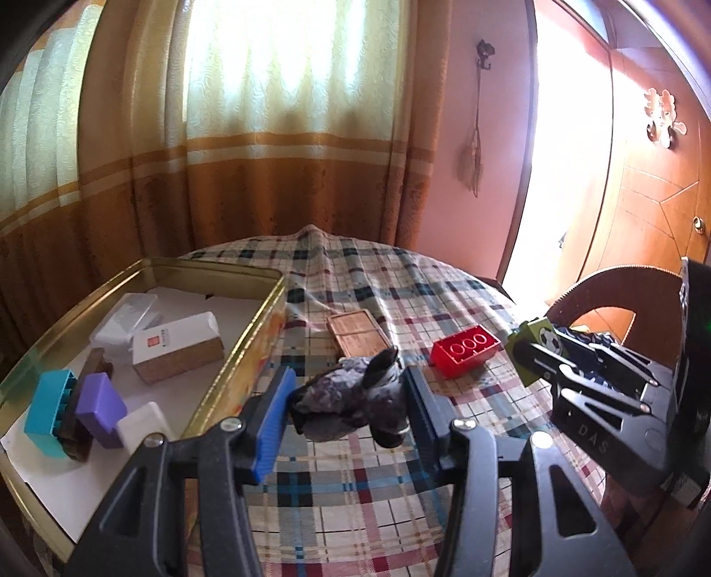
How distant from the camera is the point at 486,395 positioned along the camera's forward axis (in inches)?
7.80

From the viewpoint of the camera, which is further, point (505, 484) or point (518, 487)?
point (505, 484)

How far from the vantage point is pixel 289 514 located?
118 millimetres

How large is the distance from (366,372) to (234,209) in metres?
0.646

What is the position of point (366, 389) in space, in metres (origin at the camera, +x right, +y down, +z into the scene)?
(0.008, 0.035, 0.107)

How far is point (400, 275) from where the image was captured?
14.18 inches

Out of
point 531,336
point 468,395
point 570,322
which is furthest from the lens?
point 570,322

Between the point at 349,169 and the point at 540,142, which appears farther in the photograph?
the point at 540,142

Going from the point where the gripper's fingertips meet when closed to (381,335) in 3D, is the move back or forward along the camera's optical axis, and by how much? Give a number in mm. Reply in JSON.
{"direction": "forward", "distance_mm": 104}

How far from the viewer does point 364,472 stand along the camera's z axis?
0.147 m

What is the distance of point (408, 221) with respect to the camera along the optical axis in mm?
663

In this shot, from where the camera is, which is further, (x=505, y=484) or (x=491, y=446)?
(x=505, y=484)

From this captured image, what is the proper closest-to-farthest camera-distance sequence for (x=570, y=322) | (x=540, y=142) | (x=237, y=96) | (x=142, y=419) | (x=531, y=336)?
(x=142, y=419) → (x=531, y=336) → (x=570, y=322) → (x=237, y=96) → (x=540, y=142)

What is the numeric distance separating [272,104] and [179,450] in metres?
0.680

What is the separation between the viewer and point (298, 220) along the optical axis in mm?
660

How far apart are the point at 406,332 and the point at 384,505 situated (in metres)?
0.172

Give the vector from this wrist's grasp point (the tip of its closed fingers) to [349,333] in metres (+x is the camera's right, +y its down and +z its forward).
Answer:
(0.002, -0.008, 0.105)

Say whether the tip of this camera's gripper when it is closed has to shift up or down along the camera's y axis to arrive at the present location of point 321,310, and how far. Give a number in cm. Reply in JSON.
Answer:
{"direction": "up", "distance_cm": 2.7}

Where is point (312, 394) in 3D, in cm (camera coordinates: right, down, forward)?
(-1.4, 3.6, 10.4)

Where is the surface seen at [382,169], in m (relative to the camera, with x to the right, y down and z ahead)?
(0.086, -0.332, 0.610)

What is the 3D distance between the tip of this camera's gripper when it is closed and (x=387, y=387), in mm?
28

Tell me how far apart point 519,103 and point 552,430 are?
107.1cm

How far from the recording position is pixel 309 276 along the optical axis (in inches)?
13.78

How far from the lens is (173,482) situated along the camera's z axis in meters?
0.055

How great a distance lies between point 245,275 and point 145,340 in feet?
0.394

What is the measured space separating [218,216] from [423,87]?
60.7 cm

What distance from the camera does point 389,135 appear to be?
0.560 metres
